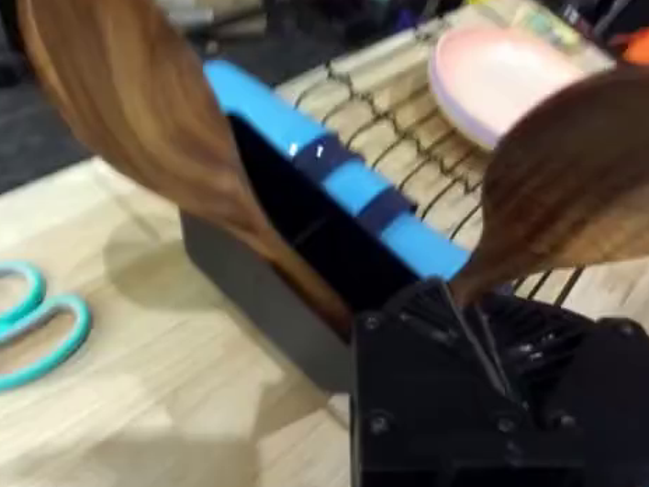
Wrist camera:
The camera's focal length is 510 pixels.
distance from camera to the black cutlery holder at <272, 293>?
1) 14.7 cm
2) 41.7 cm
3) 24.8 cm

3)

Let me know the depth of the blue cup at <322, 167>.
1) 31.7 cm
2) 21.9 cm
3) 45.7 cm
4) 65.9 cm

1)

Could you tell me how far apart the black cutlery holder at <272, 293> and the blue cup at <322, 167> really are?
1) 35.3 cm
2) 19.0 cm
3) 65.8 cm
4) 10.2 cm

4)

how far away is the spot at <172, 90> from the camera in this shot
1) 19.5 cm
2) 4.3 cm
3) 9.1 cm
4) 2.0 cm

1)

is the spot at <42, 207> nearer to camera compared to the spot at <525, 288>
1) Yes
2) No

1)

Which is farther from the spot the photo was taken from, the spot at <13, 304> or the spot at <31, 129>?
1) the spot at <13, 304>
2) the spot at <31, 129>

2)

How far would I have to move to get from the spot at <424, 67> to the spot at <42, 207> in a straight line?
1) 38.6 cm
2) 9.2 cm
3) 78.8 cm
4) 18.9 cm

1)

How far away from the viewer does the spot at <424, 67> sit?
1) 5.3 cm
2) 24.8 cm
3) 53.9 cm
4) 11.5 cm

3)

